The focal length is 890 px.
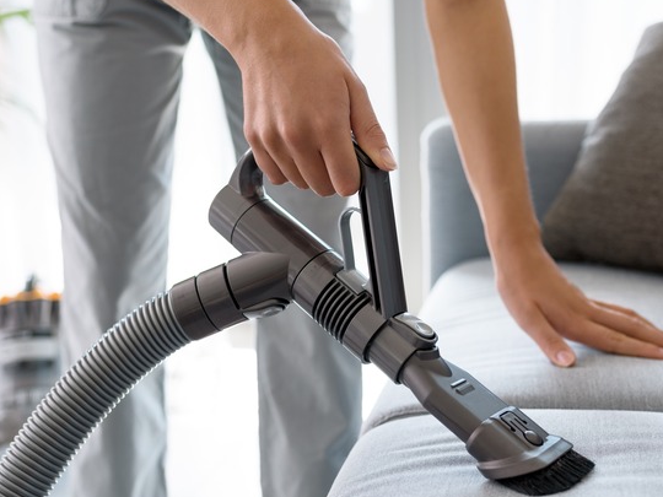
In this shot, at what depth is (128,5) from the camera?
1155 mm

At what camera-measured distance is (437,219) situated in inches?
67.8

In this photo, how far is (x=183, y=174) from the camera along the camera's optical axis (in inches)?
106

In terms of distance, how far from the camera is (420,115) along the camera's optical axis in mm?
2573

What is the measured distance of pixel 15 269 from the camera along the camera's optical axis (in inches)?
118

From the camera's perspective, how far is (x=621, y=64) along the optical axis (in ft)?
7.40

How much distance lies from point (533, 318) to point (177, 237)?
1875 millimetres

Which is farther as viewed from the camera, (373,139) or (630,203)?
(630,203)

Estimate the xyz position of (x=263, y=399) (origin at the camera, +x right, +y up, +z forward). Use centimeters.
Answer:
(-10, -22, 132)

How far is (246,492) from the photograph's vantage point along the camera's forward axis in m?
1.84

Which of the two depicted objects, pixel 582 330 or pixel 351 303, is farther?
pixel 582 330

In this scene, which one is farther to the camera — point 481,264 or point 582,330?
point 481,264

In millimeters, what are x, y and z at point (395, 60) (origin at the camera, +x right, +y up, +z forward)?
(186, 541, 2555)

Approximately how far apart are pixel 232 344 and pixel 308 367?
5.16ft

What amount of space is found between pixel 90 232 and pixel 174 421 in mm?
1118

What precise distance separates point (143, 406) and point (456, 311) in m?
0.48

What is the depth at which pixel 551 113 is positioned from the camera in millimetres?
2335

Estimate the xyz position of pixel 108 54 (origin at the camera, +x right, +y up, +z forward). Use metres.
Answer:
(-0.29, 0.25, 1.17)

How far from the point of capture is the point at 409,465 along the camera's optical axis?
2.43 ft

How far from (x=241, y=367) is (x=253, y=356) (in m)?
0.10

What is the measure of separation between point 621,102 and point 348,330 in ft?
3.34

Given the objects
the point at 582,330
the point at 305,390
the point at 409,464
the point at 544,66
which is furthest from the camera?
the point at 544,66

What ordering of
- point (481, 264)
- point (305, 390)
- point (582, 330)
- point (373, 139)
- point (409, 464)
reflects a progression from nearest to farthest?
point (373, 139)
point (409, 464)
point (582, 330)
point (305, 390)
point (481, 264)
